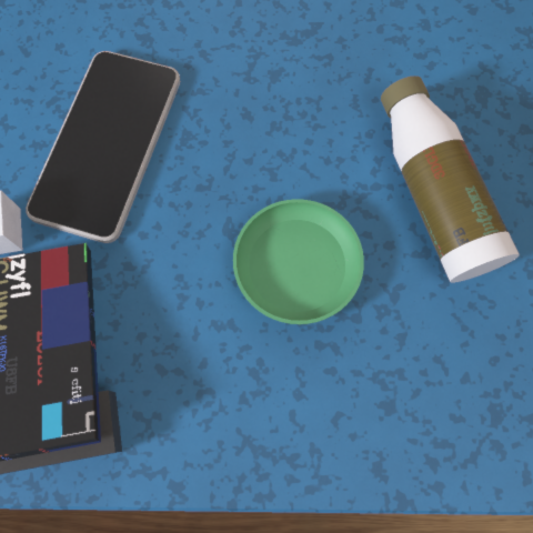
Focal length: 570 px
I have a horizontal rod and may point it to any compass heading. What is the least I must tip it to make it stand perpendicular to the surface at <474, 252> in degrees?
62°

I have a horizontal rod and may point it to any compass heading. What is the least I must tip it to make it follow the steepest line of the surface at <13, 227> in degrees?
90°

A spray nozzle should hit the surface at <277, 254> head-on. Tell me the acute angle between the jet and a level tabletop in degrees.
90°

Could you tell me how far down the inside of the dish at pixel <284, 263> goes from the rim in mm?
11 millimetres

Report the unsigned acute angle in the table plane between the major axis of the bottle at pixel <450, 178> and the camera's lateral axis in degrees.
72°

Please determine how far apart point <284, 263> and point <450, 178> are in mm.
117 millimetres

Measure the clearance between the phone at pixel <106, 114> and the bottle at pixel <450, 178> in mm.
147 millimetres

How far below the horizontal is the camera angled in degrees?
73°

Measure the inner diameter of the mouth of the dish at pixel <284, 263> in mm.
81 millimetres

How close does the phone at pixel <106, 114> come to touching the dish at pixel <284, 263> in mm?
80 millimetres

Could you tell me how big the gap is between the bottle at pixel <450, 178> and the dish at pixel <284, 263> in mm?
43 millimetres

